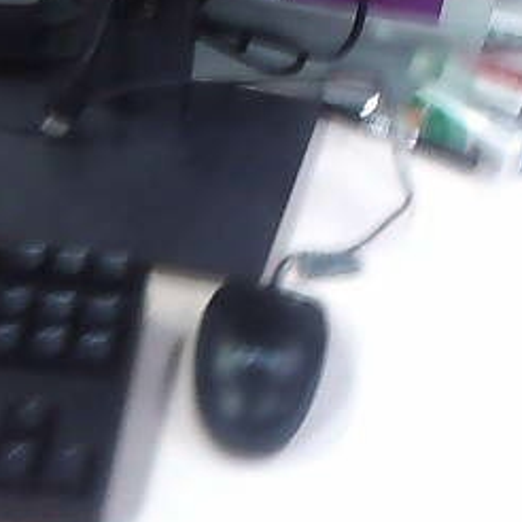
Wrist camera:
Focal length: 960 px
Q1. Report the depth value at the black mouse at pixel (262, 334). No need to be exact. Use a full sentence.
A1. The camera's distance to the black mouse at pixel (262, 334) comes out to 0.44 m.

Q2. the black mouse at pixel (262, 334) how wide
No need to be exact. Use a full sentence.
A2. In reality, the black mouse at pixel (262, 334) is 0.06 m wide.

